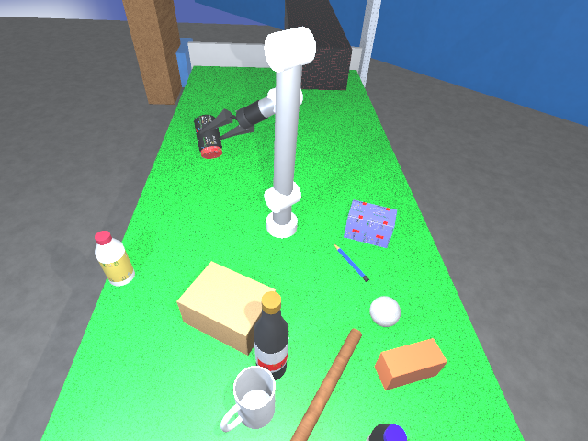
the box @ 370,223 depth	88.6 cm.
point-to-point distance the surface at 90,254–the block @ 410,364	156.8 cm.
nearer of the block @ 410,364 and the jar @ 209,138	The block.
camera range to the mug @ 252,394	64.6 cm.
